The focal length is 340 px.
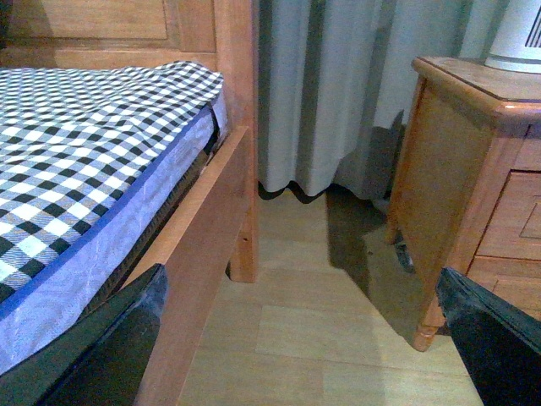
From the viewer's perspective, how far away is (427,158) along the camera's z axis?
0.666 meters

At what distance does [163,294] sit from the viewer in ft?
0.331

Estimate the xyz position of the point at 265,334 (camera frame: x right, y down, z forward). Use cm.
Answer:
(-0.9, 25.6, 68.1)

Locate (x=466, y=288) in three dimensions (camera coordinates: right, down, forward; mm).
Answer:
(52, 22, 89)

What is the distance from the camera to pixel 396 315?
72.7cm

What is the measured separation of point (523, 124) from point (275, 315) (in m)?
0.546

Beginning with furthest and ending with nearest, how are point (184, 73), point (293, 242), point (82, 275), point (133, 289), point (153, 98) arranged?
1. point (293, 242)
2. point (184, 73)
3. point (153, 98)
4. point (82, 275)
5. point (133, 289)

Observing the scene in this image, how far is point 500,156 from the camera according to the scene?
43.5 cm

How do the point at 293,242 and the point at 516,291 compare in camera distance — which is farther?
the point at 293,242

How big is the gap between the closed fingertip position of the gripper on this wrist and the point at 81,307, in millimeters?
171

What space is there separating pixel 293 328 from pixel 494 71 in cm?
60.4

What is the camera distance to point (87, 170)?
0.807ft

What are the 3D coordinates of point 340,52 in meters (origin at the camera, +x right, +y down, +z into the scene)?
(0.181, -0.400, 0.868)

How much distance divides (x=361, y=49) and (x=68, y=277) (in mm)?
902

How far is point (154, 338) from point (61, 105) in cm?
37.9

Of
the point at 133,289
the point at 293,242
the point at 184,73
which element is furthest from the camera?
the point at 293,242

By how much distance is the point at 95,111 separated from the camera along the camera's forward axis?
1.139 ft

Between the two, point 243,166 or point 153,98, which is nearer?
point 153,98

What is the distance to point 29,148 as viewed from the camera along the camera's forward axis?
0.897ft

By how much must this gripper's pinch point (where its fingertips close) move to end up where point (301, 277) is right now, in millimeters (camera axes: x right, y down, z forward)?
(67, 148, 716)

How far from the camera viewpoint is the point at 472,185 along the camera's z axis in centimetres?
46.9

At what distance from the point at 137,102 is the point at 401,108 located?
2.527ft

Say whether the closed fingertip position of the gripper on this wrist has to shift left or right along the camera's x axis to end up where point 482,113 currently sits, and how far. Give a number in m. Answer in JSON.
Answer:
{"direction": "right", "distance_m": 0.280}

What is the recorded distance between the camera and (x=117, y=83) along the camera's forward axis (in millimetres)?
457

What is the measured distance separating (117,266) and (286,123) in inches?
31.86

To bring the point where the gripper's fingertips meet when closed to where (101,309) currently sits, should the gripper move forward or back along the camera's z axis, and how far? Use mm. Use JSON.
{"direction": "back", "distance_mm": 23}
